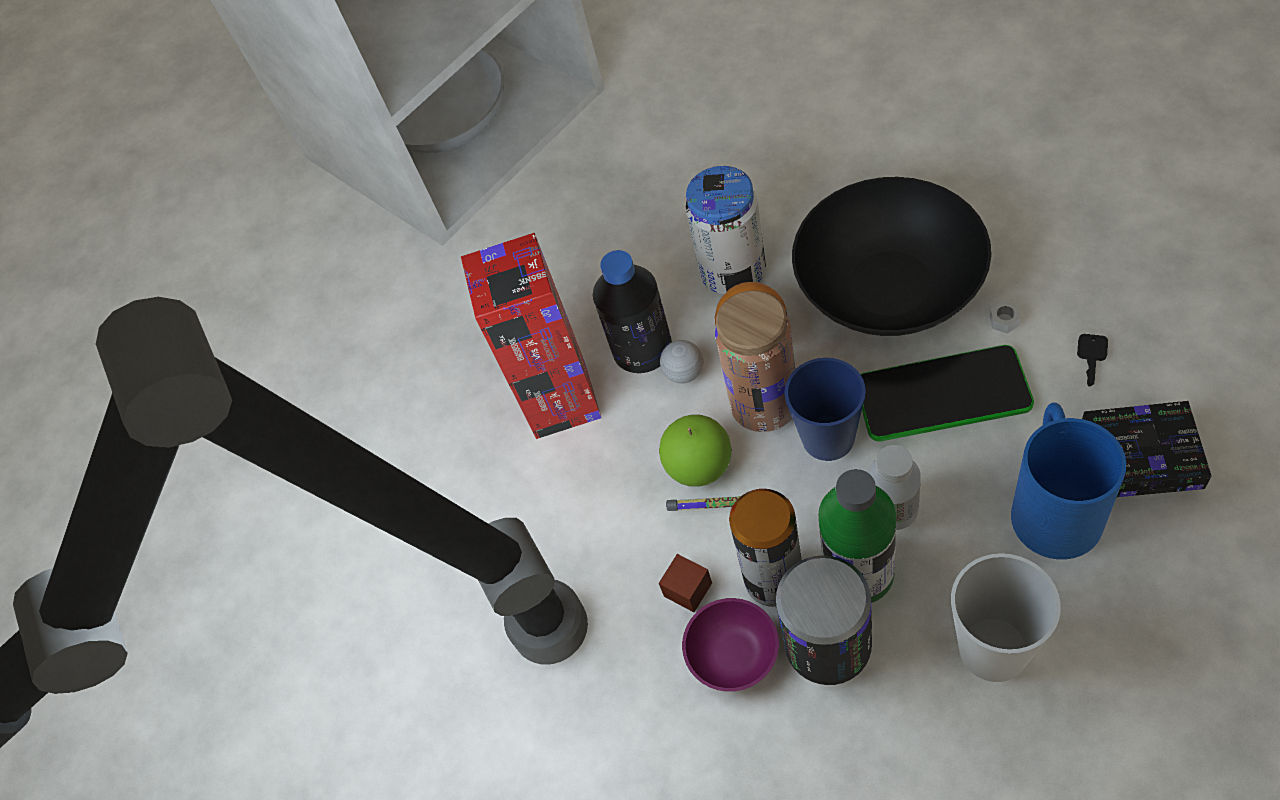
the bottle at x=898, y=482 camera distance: 1002 millimetres
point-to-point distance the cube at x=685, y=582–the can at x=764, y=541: 128 millimetres
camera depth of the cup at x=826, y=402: 1116 millimetres
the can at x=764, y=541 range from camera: 936 millimetres
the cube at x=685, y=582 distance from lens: 1040 millimetres
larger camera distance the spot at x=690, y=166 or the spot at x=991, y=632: The spot at x=690, y=166
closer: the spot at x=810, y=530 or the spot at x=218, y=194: The spot at x=810, y=530
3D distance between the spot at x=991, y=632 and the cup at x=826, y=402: 256 millimetres
